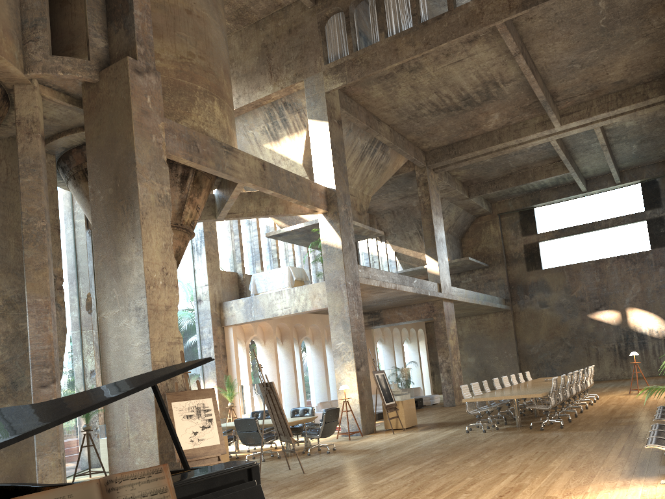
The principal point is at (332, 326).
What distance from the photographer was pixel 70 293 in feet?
127

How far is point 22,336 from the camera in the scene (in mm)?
10083

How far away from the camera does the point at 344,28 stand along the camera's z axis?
582 inches

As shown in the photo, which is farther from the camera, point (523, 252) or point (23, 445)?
point (523, 252)

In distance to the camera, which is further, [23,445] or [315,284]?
[315,284]

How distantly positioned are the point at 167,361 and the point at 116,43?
4.96m

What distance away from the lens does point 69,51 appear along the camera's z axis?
10.4 metres

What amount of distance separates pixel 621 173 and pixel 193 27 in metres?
21.6

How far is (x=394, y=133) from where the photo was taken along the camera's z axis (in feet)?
61.7

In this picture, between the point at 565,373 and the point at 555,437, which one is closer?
the point at 555,437

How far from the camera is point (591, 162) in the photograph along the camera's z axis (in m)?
24.2

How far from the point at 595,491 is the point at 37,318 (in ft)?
25.0

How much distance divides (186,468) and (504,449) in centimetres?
866

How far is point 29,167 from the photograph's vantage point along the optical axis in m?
8.44

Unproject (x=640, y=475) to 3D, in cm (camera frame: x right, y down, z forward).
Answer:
(357, 173, 661)

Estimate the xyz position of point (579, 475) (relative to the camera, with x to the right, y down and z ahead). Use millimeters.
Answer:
(3009, 1816, 6951)

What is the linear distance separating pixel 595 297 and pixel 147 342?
2392 cm

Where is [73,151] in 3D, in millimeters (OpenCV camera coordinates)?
(-4927, -3343, 10867)

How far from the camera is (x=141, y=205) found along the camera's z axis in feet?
26.9

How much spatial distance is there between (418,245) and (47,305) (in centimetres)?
2125

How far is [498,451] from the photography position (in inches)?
370

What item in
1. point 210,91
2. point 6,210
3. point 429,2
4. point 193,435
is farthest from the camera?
point 429,2

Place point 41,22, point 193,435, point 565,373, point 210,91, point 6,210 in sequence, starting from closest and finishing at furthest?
1. point 193,435
2. point 41,22
3. point 6,210
4. point 210,91
5. point 565,373
